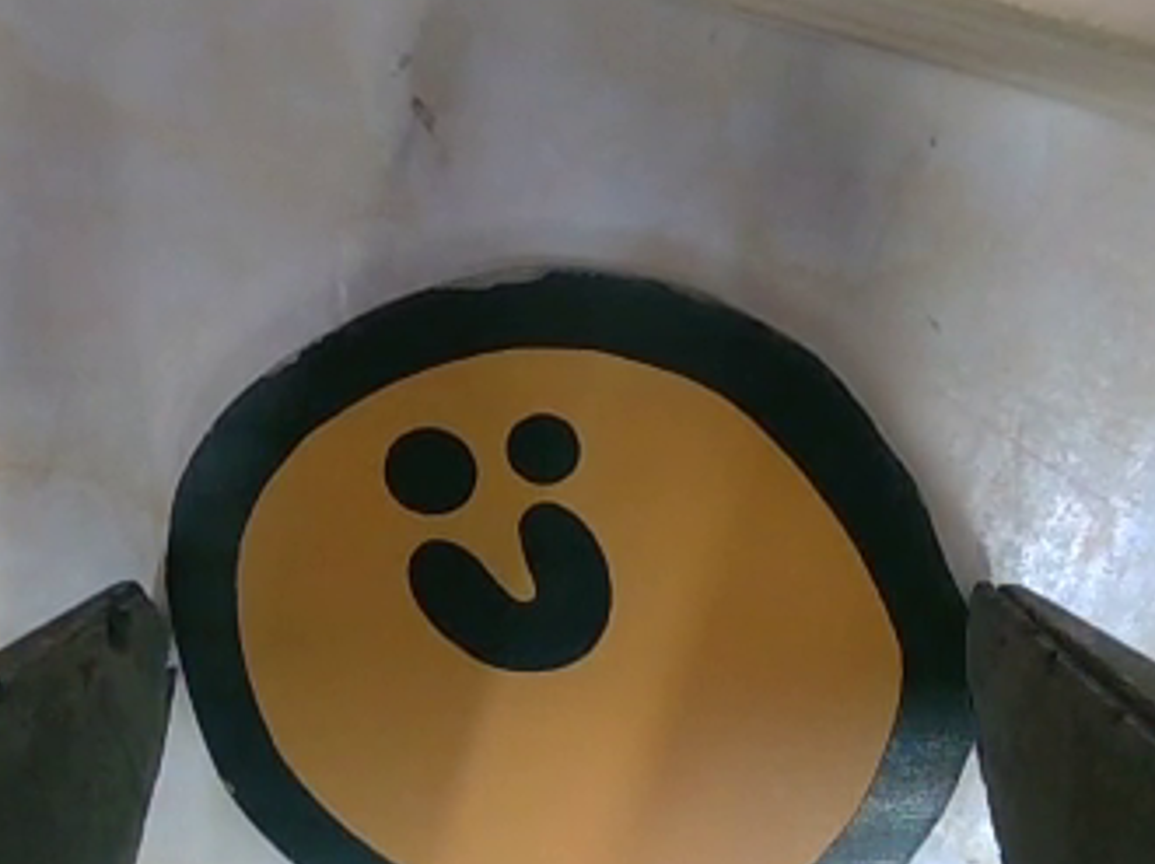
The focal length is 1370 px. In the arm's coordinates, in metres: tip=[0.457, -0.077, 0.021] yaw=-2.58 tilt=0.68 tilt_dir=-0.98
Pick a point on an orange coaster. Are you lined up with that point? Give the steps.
Orange coaster: at (568, 624)
Where the gripper would land if lowered straight down: (565, 624)
Offset right in the image ≈ 0.000 m
Offset up in the image ≈ 0.000 m
Image right, in the arm's axes = (cos(yaw), sin(yaw)) = (cos(-2.58), sin(-2.58)) = (-0.846, -0.533)
Image up, in the arm's axes = (-sin(yaw), cos(yaw)) = (0.533, -0.846)
Move = offset right * image right + offset up * image up = 0.000 * (-0.846, -0.533) + 0.000 * (0.533, -0.846) = (0.000, 0.000) m
Goal = tip + move = (0.457, -0.077) + (0.000, 0.000) = (0.457, -0.077) m
Distance to move = sqrt(0.000^2 + 0.000^2) = 0.000 m
Lined up (within 0.02 m)? 0.000 < 0.02, so yes
